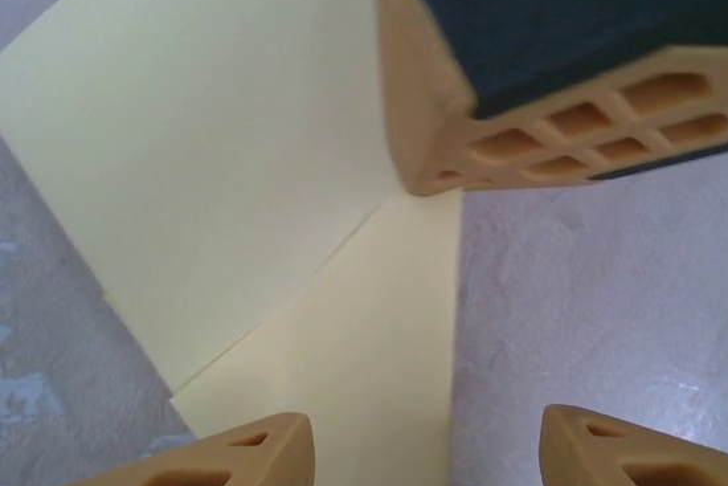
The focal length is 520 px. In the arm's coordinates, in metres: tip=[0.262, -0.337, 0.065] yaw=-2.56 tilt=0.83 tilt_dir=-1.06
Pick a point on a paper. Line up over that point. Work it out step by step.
Paper: pixel (358, 356)
Spot straight below the gripper: (408, 434)
Offset right in the picture ≈ -0.014 m
Offset up in the picture ≈ 0.020 m
Picture right, in the arm's axes = (cos(yaw), sin(yaw)) = (cos(-2.56), sin(-2.56)) = (-0.836, -0.549)
Picture up, in the arm's axes = (-sin(yaw), cos(yaw)) = (0.549, -0.836)
Move = offset right × picture right + offset up × picture up = -0.014 × (-0.836, -0.549) + 0.020 × (0.549, -0.836) = (0.023, -0.009) m
Goal = tip + move = (0.262, -0.337) + (0.023, -0.009) = (0.285, -0.346) m
Length of the move = √(0.023² + (-0.009)²) = 0.025 m
Already lined up (within 0.02 m)? 0.025 ≥ 0.02, so no
